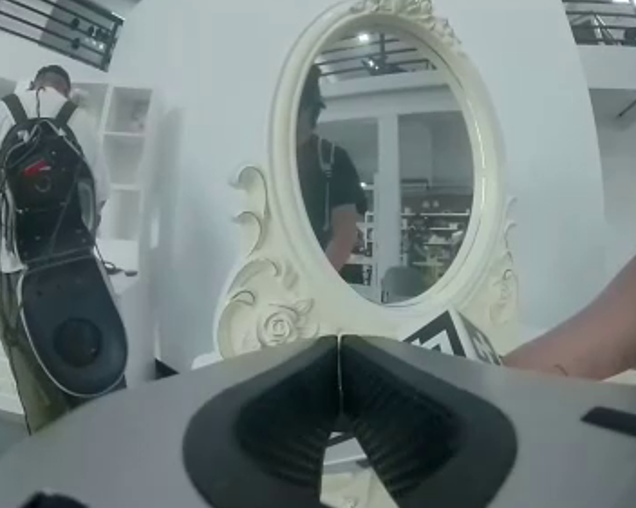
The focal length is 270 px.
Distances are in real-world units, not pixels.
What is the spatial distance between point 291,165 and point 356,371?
324 mm

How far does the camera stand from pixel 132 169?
147.7cm

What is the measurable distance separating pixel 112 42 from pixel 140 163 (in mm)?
2760

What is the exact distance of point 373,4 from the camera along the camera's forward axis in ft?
1.287

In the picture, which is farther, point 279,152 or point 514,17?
point 514,17

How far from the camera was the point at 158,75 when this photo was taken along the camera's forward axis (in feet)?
5.920

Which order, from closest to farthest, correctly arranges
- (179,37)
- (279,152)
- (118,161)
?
1. (279,152)
2. (118,161)
3. (179,37)

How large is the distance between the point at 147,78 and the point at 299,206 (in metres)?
2.565

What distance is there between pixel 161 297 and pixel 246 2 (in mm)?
2152

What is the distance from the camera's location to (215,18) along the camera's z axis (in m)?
1.531

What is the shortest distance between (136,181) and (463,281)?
5.871 feet

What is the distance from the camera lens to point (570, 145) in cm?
66.5

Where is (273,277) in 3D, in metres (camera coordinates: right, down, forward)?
(-0.063, 0.034, 0.391)

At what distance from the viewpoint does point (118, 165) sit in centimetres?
147.5

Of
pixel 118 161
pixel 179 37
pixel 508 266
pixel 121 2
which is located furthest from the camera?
pixel 121 2

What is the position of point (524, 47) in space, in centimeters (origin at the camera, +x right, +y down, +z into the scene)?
(79.0, -74.9, 68.4)

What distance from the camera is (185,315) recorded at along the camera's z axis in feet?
5.458

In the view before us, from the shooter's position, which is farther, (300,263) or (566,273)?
(566,273)

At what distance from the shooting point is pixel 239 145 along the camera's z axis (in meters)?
1.422

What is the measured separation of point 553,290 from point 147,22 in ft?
12.827

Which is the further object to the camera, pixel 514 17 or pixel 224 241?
pixel 224 241

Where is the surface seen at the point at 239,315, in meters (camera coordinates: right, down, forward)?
(-0.110, 0.088, 0.381)

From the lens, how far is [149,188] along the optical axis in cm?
157.6
